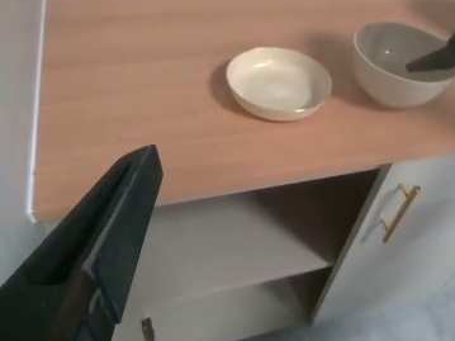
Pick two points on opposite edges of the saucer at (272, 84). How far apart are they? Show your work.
Physical span ≈ 14.1 cm
Edges: (227, 84), (331, 84)
Apparent span = 331 − 227 = 104 px
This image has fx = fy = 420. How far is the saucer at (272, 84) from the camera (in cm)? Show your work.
Distance = focal length × physical span ÷ apparent span = 420 × 14.1 ÷ 104 = 56.9 cm
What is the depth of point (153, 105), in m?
0.522
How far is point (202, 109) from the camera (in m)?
0.530
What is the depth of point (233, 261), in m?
0.807
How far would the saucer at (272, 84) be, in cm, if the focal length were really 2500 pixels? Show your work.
Distance = focal length × physical span ÷ apparent span = 2500 × 14.1 ÷ 104 = 338.9 cm
